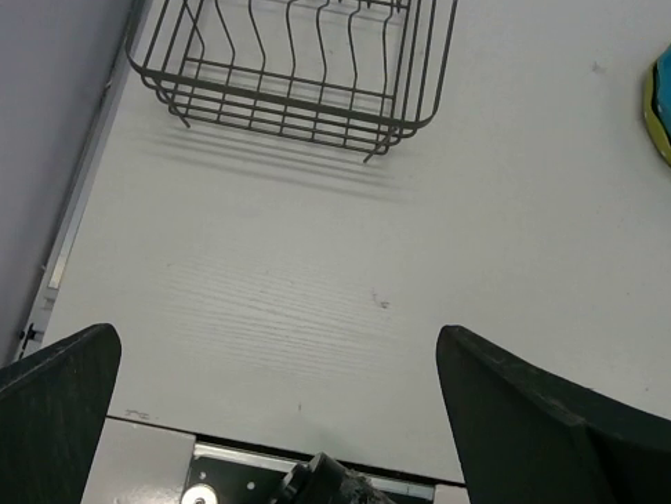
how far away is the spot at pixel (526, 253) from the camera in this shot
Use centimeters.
51.8 cm
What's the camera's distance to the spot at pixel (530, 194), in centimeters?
53.8 cm
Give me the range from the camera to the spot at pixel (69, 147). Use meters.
0.497 m
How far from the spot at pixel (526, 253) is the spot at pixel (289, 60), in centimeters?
30.0 cm
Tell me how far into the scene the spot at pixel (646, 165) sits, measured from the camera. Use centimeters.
56.2 cm
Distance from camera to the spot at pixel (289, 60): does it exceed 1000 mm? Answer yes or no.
No
